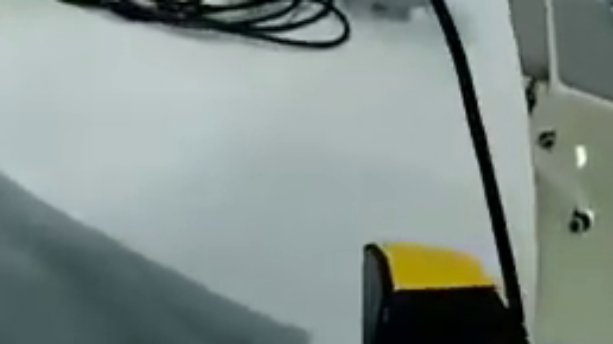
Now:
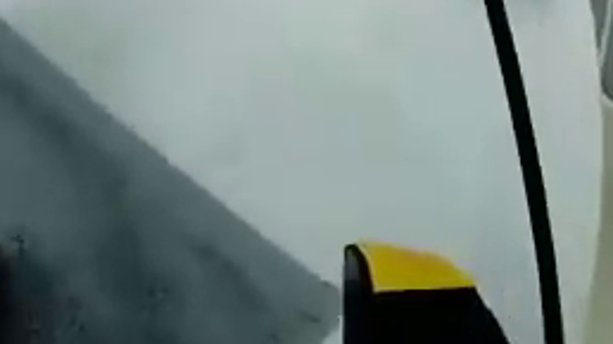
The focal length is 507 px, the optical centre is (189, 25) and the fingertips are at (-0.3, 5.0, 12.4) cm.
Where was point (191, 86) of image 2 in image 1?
[158, 198]
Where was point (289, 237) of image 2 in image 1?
[259, 300]
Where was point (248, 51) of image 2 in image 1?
[201, 159]
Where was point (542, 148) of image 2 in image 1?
[496, 167]
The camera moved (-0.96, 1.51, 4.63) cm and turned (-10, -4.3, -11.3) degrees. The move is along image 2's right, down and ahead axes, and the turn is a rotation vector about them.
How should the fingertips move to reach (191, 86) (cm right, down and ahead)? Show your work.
In image 1: (158, 198)
Lens distortion: too large to triangulate
Depth ≈ 19.5 cm
Right of the camera = (x - centre x) · depth / focal length = (191 - 189) · 19.5 / 507 = 0.1 cm
Down from the camera = (y - centre y) · depth / focal length = (86 - 25) · 19.5 / 507 = 2.3 cm
From the fingertips = (right, down, depth) - fingertips = (0.1, 2.3, 19.5) - (-0.3, 5.0, 12.4) = (0.4, -2.7, 7.1) cm
Is that point where the fingertips would close? no
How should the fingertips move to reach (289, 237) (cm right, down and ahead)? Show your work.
In image 1: (259, 300)
Lens distortion: too large to triangulate
Depth ≈ 14.7 cm
Right of the camera ≈ 3.2 cm
Down from the camera ≈ 6.7 cm
From the fingertips = (right, down, depth) - fingertips = (3.2, 6.7, 14.7) - (-0.3, 5.0, 12.4) = (3.5, 1.7, 2.3) cm
Is that point where the fingertips would close? no
